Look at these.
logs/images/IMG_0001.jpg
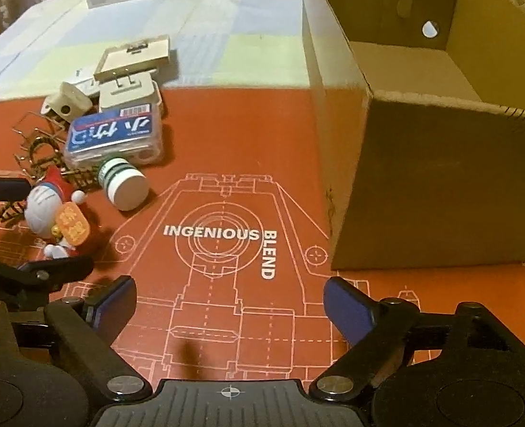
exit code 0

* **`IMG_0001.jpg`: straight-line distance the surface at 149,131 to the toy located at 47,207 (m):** 0.102
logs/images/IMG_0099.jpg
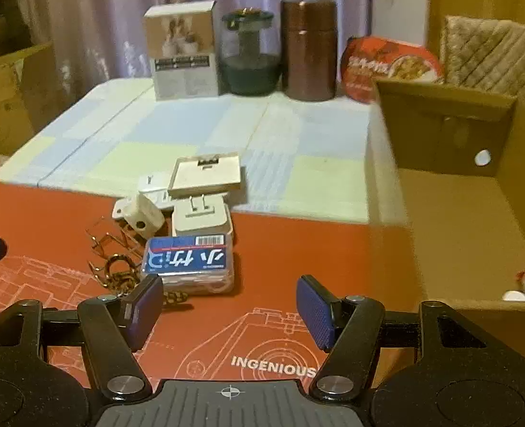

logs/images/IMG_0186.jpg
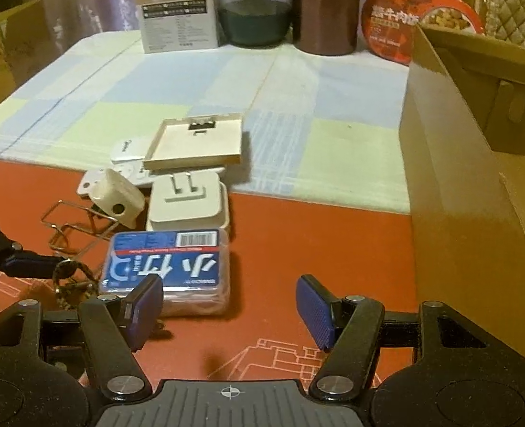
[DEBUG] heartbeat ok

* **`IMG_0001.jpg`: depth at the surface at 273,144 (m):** 0.302
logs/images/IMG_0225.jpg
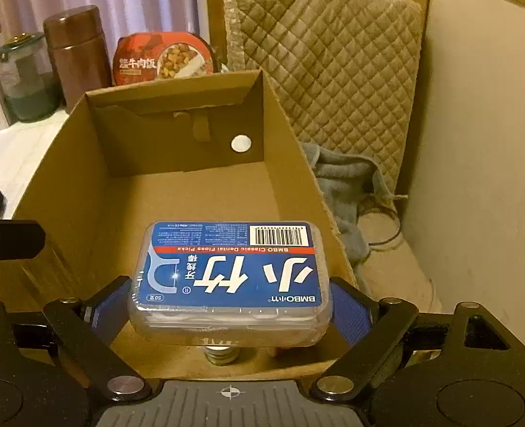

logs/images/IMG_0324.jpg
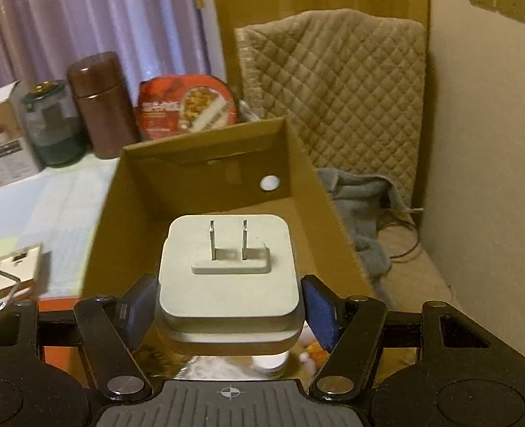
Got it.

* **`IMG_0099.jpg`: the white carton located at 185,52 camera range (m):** 0.619
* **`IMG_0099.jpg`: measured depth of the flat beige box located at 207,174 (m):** 0.443
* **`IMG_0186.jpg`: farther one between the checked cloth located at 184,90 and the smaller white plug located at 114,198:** checked cloth
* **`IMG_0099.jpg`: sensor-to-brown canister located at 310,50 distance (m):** 0.598
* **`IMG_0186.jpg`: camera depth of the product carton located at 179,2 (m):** 0.489
